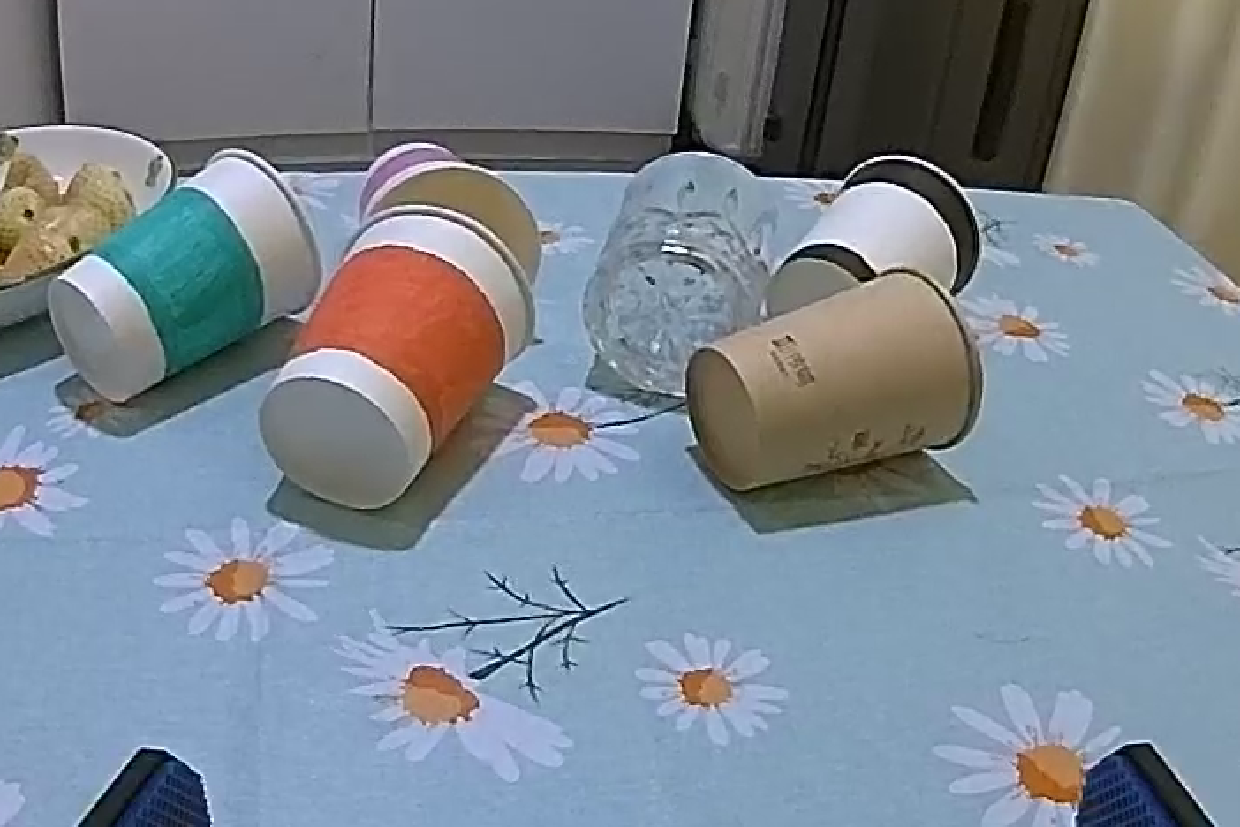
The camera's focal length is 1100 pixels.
Would the robot find the brown paper cup at pixel (x=866, y=371) too wide for its fingers, which open to 100mm?
nope
Which direction, right or left, would a robot push the orange-banded cup at pixel (x=424, y=308) to get it to the brown paper cup at pixel (x=866, y=371)?
right
Do you think the orange-banded cup at pixel (x=424, y=308) is too wide for the gripper fingers if they open to 37mm?
yep
